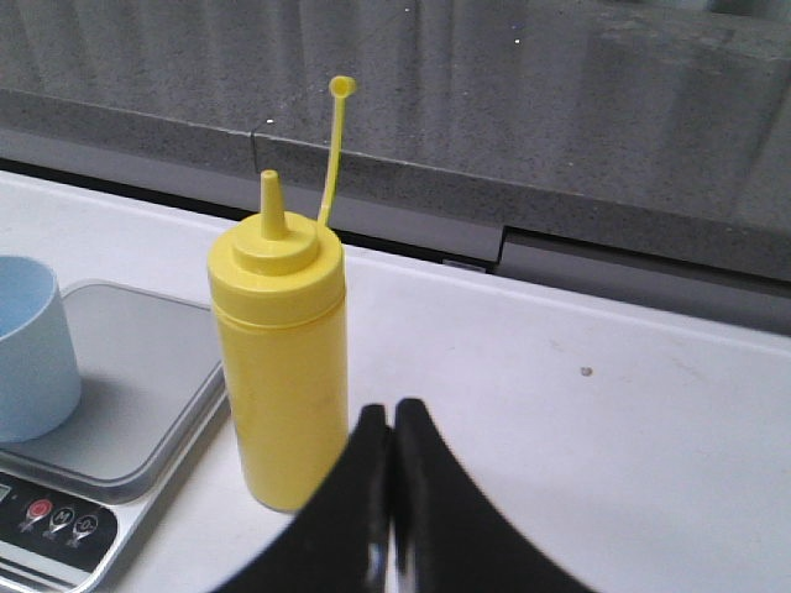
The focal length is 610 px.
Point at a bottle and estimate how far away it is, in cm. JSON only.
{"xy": [281, 347], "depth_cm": 27.2}
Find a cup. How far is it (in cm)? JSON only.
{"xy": [31, 347], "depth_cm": 29.6}
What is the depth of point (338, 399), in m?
0.318
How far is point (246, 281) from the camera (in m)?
0.258
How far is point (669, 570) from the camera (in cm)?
33.4
